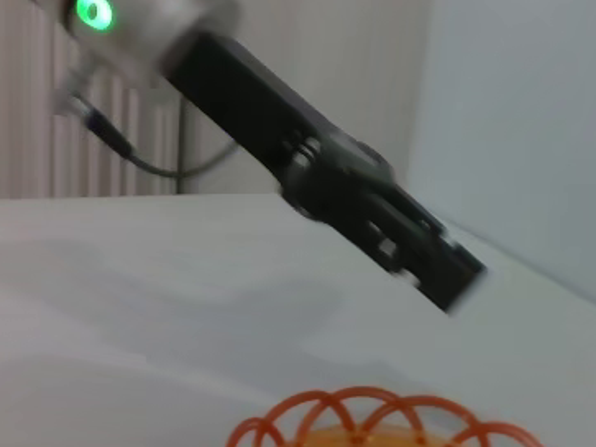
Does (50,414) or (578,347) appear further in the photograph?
(578,347)

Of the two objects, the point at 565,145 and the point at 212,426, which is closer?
the point at 212,426

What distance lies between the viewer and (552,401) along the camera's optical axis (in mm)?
480

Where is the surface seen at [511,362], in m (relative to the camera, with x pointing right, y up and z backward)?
(0.114, -0.074, -0.524)

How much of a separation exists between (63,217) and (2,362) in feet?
0.792

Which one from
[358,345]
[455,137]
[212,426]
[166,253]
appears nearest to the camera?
[212,426]

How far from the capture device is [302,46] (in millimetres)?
1454

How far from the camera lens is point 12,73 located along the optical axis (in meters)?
1.775

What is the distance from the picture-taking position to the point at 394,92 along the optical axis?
1210 mm

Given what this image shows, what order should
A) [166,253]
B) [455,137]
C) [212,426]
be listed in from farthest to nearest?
[455,137] → [166,253] → [212,426]

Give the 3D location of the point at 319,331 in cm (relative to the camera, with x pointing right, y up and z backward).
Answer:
(1.2, -5.9, -54.2)

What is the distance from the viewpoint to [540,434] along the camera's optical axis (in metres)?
0.446

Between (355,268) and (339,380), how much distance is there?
0.175 meters

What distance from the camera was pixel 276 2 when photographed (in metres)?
1.534

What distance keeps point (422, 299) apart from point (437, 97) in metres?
0.252

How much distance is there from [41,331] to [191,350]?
7.6cm

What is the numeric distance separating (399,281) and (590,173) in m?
0.142

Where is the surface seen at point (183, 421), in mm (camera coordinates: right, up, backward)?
(-49, -85, -432)

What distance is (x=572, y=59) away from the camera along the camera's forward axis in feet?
2.129

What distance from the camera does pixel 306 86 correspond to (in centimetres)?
144.5

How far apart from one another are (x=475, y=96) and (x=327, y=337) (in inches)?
11.66

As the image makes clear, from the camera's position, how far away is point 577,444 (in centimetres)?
44.0
